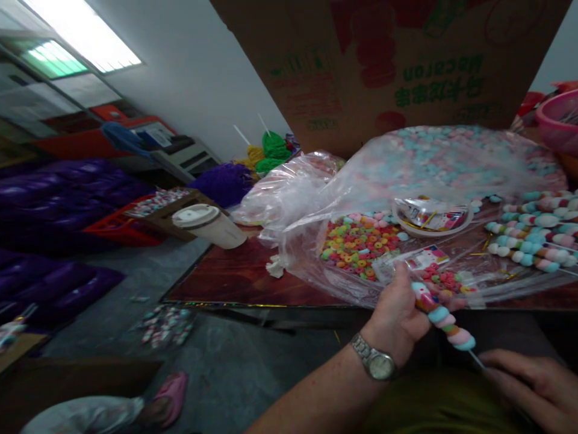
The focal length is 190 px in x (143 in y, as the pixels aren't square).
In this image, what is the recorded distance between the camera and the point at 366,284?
0.337 m

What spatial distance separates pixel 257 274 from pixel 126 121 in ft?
8.873

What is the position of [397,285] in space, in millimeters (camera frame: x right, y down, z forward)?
(135, 118, 218)

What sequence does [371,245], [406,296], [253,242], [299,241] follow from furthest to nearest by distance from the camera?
[253,242], [299,241], [371,245], [406,296]

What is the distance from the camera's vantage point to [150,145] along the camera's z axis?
238.0cm

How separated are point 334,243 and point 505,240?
0.341 m

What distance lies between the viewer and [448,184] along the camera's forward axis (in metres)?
0.410

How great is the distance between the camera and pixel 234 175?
2.229 m

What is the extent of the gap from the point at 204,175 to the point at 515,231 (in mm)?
2455

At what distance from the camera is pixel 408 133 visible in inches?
18.53

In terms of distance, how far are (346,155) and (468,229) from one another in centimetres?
55.2

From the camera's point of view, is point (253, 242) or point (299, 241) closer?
point (299, 241)

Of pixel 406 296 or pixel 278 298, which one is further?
pixel 278 298

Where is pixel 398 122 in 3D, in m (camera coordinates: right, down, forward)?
(0.332, -0.399, 0.532)

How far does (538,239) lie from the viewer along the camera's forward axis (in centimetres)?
20.6

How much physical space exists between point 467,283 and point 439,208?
0.666ft

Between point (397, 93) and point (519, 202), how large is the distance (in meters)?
0.501

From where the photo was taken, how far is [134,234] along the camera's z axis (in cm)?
201.0

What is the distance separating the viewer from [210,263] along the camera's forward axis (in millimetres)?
580

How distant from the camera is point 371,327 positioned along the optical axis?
7.84 inches

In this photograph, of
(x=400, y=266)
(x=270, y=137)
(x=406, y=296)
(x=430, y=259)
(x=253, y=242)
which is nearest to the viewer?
(x=406, y=296)

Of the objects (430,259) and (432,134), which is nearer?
(430,259)

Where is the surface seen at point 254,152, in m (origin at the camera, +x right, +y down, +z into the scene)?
(-0.293, -0.838, 2.139)
